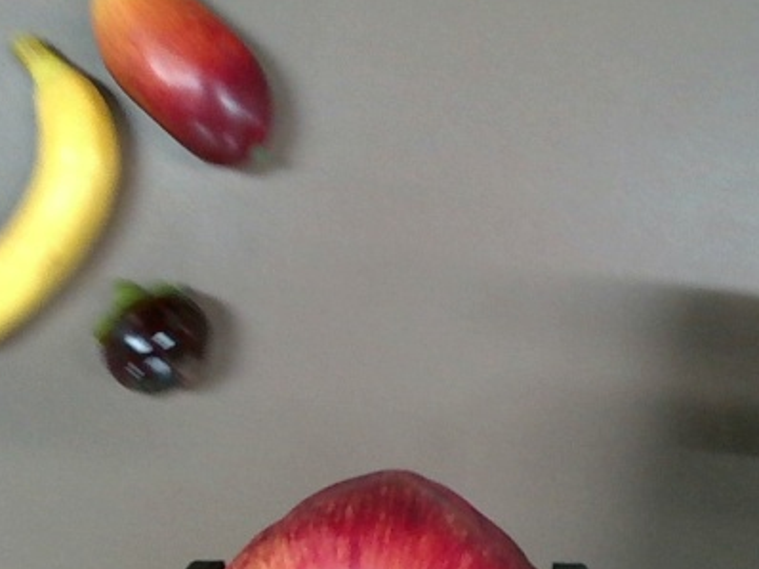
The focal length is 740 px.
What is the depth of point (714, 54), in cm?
44.5
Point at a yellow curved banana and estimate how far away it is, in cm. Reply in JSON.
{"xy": [56, 224], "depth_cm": 40.6}
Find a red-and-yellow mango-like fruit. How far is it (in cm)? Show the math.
Location: (170, 52)
Endpoints: (138, 102), (218, 15)
Apparent size = sqrt((218 - 138)**2 + (102 - 15)**2) = 118 px
Actual size ~ 6.3 cm
Distance = focal length * actual size / apparent size = 740 * 6.3 / 118 = 39.5 cm
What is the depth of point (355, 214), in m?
0.448
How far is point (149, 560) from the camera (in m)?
0.475
